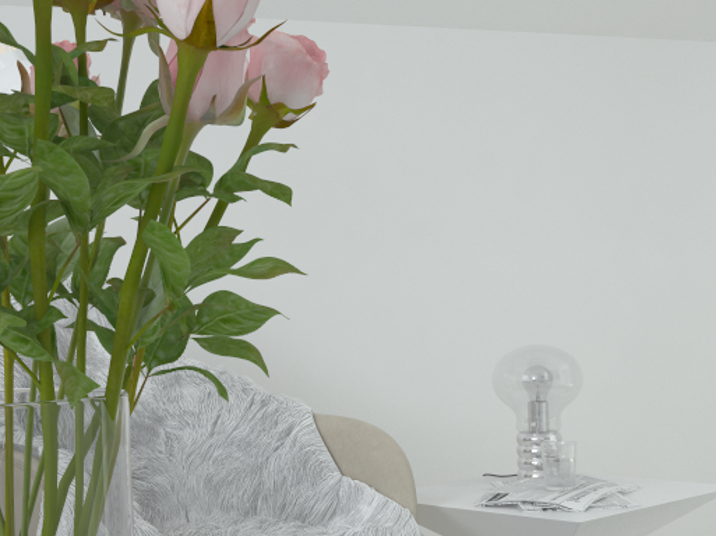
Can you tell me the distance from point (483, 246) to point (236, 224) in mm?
678

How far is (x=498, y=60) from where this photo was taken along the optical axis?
3364 mm

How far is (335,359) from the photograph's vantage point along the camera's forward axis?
3.17 m

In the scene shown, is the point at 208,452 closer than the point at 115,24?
Yes

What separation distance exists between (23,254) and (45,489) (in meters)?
0.16

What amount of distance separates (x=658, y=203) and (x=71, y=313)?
180cm

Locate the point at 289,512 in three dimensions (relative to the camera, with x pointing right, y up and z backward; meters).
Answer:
(-0.13, -0.45, -2.25)

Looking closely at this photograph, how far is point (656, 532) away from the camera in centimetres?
345

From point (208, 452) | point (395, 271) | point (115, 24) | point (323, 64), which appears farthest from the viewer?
point (395, 271)

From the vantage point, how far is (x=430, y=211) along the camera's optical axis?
10.7ft

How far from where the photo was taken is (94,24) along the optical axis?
3010 millimetres

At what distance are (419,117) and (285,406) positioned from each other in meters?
1.16

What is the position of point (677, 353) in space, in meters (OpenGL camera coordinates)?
(0.91, -0.24, -3.50)

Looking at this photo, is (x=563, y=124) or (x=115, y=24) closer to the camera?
(x=115, y=24)

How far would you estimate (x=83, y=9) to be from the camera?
2.26ft

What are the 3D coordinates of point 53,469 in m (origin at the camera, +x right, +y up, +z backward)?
(-0.14, -0.10, -0.58)

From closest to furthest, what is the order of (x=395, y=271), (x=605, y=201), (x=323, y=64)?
(x=323, y=64)
(x=395, y=271)
(x=605, y=201)

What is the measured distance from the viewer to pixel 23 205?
0.55m

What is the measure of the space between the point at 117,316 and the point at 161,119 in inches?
4.0

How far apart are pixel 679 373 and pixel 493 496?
146 centimetres

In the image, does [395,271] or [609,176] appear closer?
[395,271]

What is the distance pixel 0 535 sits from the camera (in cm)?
56

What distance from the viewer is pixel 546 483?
226 centimetres
